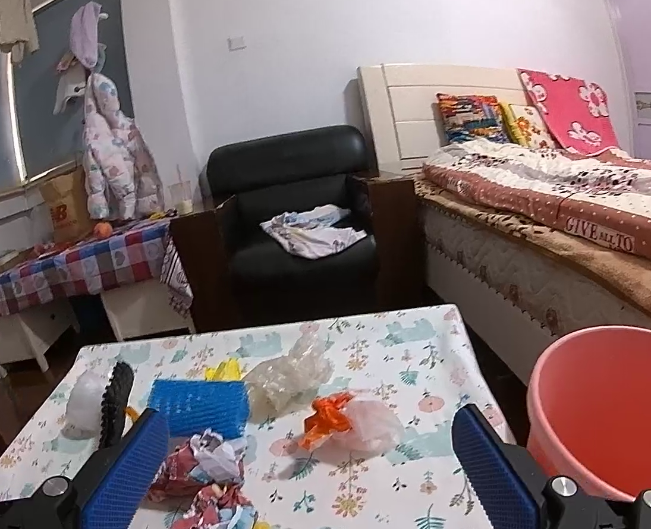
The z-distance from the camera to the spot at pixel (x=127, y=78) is 162.8 centimetres.
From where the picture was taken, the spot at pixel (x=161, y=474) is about 20.5 centimetres away.
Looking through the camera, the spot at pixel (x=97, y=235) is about 134.1 centimetres away.
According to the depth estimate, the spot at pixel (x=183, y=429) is 26.3 centimetres from the camera.
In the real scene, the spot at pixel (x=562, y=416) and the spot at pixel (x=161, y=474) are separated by 36.2 centimetres, point to point.
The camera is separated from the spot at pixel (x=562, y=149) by 163.8 centimetres.
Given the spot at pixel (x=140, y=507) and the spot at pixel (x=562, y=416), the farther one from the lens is the spot at pixel (x=562, y=416).
